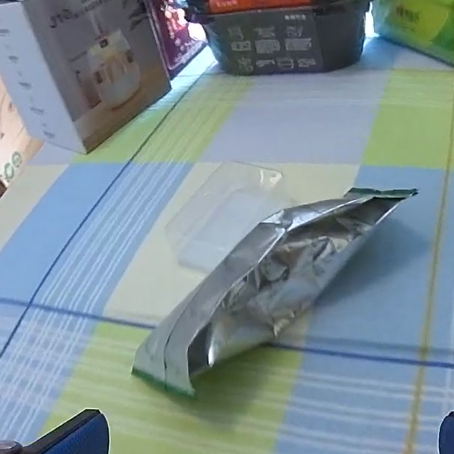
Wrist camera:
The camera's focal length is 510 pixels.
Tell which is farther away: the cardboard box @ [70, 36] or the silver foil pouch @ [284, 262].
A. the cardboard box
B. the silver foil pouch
A. the cardboard box
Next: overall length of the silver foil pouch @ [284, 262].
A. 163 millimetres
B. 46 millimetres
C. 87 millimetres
A. 163 millimetres
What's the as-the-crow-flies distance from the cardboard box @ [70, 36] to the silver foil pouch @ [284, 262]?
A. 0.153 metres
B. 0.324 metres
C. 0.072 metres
B. 0.324 metres
